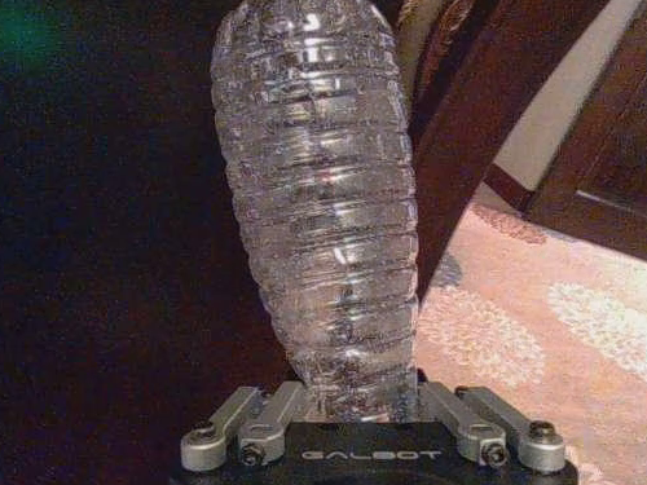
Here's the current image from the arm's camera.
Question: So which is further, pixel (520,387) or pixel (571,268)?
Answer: pixel (571,268)

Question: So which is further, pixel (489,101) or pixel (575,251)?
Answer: pixel (575,251)

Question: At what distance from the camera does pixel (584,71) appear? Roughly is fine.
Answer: 1.9 m

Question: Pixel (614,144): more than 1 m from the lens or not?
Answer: yes

